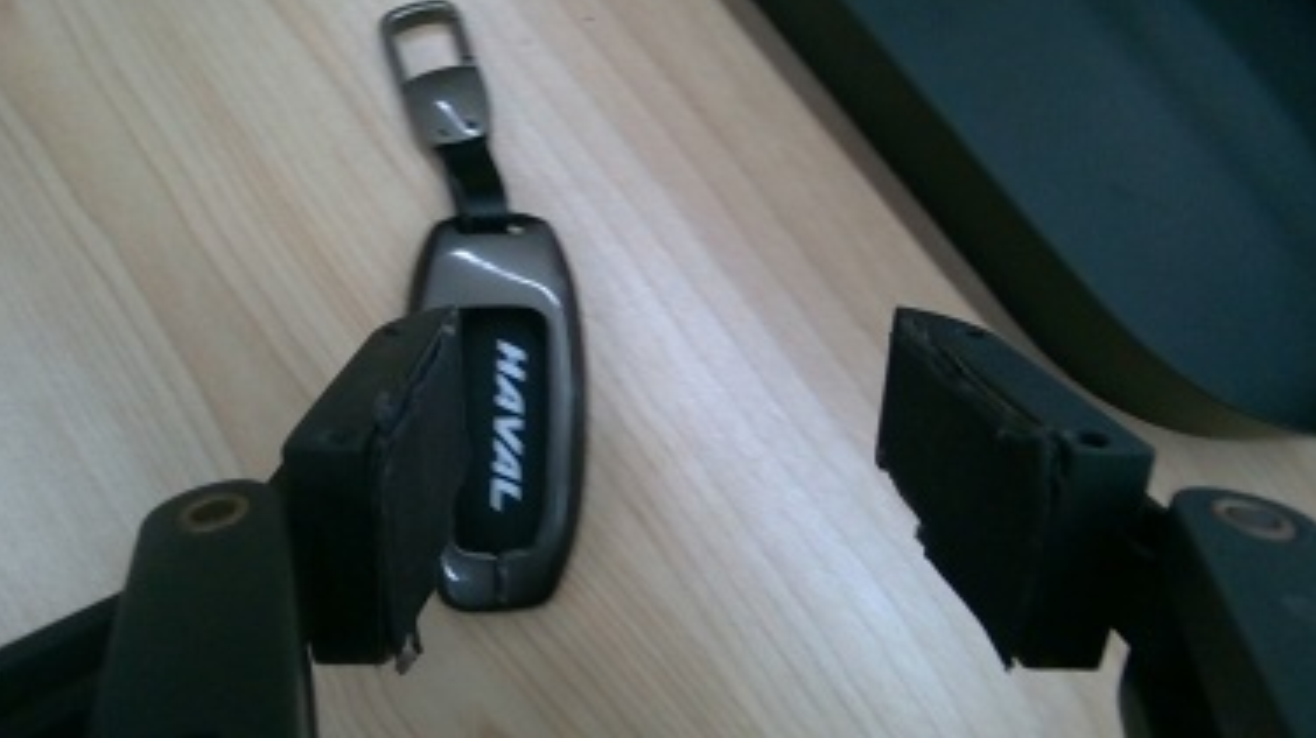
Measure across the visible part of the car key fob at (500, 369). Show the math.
Real size ≈ 14.2 cm
Opposite edges: (467, 40), (524, 607)
Size in the image = √((524 - 467)² + (607 - 40)²) = 570 px
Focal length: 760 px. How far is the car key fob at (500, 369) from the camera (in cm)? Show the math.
Distance from the camera = focal length × real size / size in the image = 760 × 14.2 / 570 = 18.9 cm
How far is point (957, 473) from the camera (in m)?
0.08
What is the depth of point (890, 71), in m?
0.18
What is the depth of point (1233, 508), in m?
0.07
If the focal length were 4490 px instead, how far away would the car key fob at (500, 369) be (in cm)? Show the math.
Distance from the camera = focal length × real size / size in the image = 4490 × 14.2 / 570 = 111.9 cm
